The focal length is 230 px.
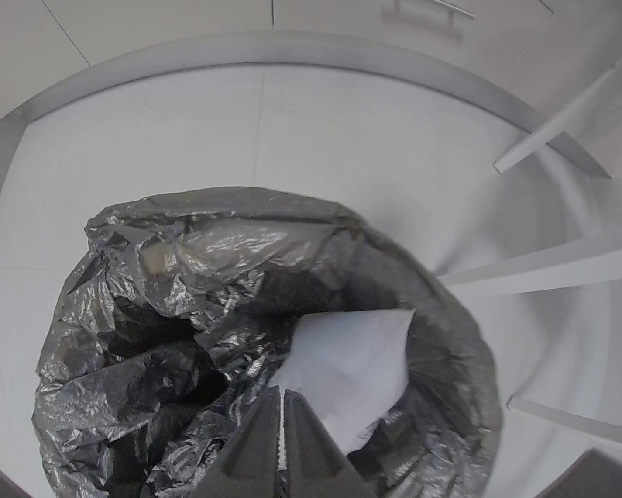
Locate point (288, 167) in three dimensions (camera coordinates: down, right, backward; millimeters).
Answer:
(-133, -34, -362)

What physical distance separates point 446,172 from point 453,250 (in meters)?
0.155

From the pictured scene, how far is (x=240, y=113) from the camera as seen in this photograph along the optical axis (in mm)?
379

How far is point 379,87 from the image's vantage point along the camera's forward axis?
439 mm

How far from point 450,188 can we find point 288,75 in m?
0.391

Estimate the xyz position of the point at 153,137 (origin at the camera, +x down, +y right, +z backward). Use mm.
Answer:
(-223, -290, -348)

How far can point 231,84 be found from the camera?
396 mm

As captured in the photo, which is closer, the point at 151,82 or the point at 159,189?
the point at 159,189

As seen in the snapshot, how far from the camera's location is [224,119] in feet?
1.223

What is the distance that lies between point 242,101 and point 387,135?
0.923ft

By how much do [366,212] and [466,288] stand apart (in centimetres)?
22.3

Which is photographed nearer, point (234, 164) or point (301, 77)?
point (234, 164)

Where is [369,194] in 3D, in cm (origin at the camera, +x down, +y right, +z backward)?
(-8.9, 9.7, -37.0)

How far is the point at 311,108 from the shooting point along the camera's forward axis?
399mm

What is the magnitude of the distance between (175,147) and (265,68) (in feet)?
0.868

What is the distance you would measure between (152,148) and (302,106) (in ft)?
0.953

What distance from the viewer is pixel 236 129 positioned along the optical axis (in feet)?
1.213

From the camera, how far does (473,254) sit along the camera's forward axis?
37.5cm

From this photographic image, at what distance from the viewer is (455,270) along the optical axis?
36.1 centimetres

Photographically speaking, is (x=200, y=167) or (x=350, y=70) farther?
(x=350, y=70)

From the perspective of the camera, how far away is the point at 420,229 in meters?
0.369
